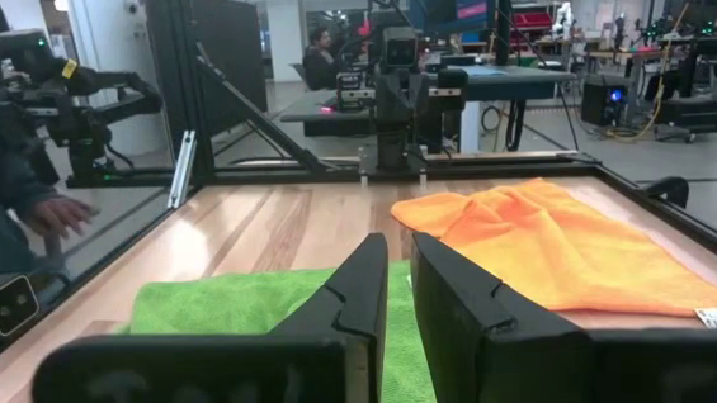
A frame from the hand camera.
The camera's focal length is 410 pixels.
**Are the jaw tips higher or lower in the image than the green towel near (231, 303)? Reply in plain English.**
The jaw tips are higher in the image.

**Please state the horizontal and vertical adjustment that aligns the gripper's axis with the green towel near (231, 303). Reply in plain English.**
Move the gripper 132 millimetres left and 197 millimetres down.

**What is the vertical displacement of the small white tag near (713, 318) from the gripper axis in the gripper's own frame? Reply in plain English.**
Offset is 191 millimetres down.

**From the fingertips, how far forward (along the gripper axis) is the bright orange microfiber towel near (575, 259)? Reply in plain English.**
Around 305 millimetres to go.

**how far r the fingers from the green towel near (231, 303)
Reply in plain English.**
It's 330 millimetres.

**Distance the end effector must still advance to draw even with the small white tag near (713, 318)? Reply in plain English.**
Something like 201 millimetres.

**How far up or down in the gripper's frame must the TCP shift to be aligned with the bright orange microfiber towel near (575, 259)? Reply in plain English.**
Move the gripper 194 millimetres down.

